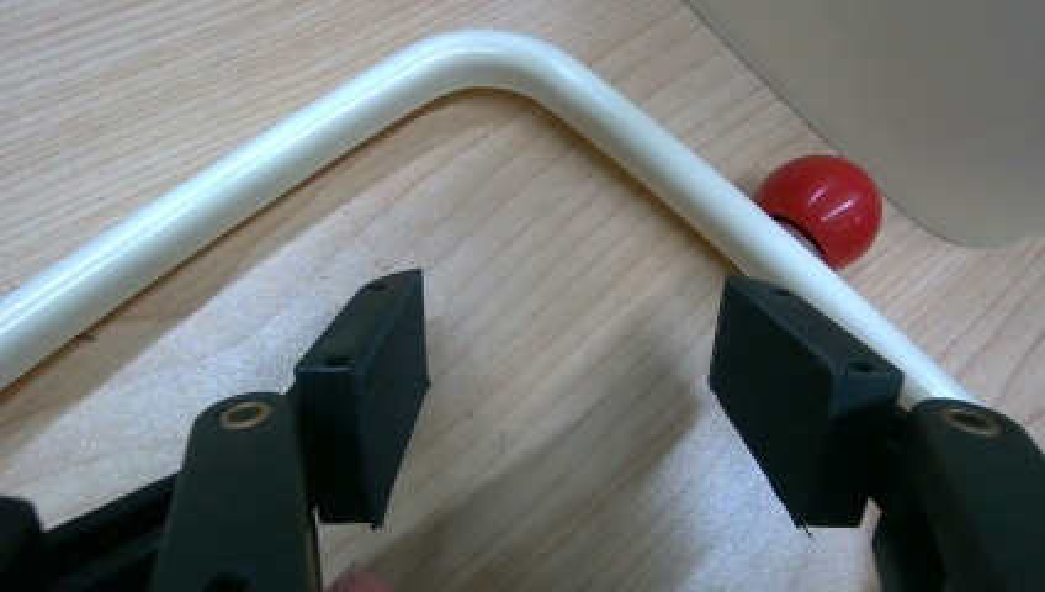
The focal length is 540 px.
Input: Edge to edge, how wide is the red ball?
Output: ~2.3 centimeters
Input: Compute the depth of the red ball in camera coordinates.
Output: ~10.6 centimeters
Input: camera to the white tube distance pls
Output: ~11.4 centimeters
